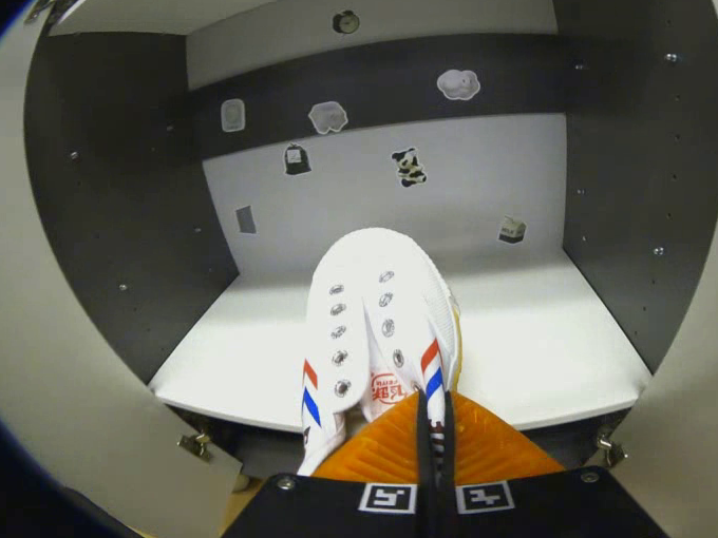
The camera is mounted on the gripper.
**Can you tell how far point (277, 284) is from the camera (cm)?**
56.1cm or so.

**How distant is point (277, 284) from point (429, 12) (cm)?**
Roughly 52.6cm.

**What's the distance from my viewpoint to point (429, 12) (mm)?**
311mm, roughly.

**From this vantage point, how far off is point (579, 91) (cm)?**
That's 26.6cm.

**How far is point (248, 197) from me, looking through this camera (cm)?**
51.5cm.

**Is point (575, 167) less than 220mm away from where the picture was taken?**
No

